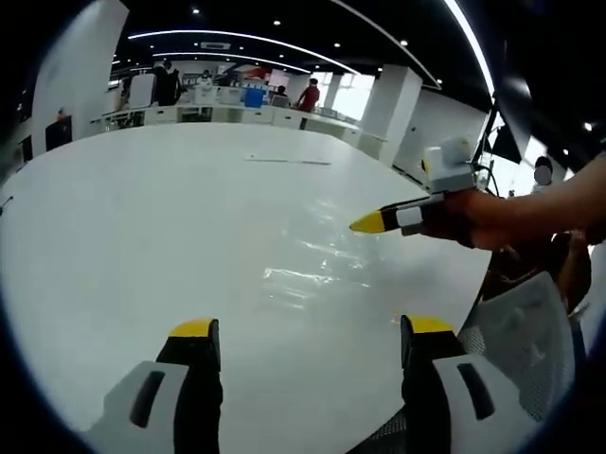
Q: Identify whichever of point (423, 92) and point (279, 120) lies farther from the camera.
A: Point (423, 92)
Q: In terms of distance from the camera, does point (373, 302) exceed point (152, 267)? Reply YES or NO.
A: YES
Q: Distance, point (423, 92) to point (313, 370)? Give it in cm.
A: 583.5 centimeters
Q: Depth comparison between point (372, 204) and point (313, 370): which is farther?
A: Point (372, 204)
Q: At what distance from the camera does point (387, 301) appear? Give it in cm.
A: 24.4 centimeters
